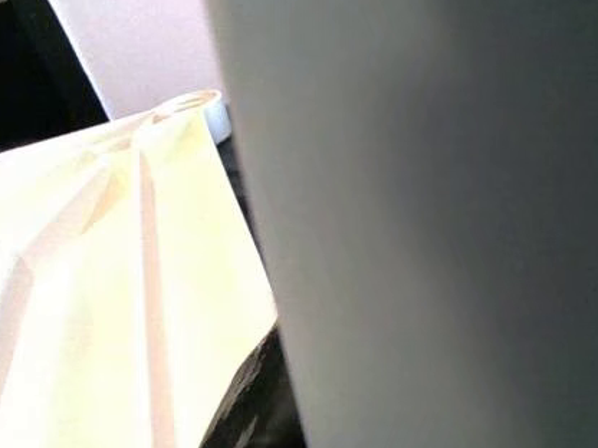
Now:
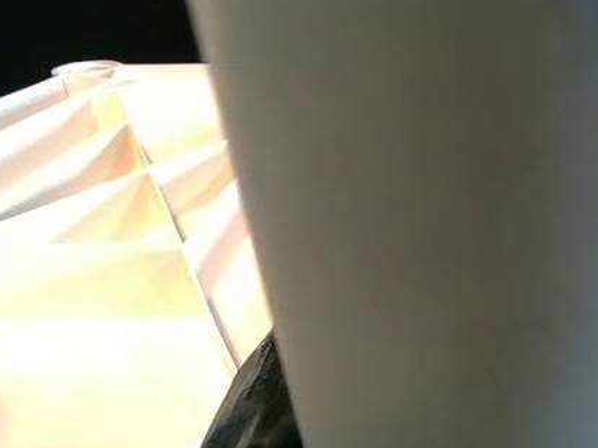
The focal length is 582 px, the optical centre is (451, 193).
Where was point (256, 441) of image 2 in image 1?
on the gripper
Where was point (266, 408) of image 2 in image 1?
on the gripper
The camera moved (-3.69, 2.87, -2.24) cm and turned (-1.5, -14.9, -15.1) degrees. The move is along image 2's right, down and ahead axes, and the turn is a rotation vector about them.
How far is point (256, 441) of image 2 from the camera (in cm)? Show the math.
In image 1: it moves with the camera, so can't triangulate
Depth by eye ~ 6.2 cm
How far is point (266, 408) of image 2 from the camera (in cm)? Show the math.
In image 1: it moves with the camera, so can't triangulate
Depth by eye ~ 6.5 cm
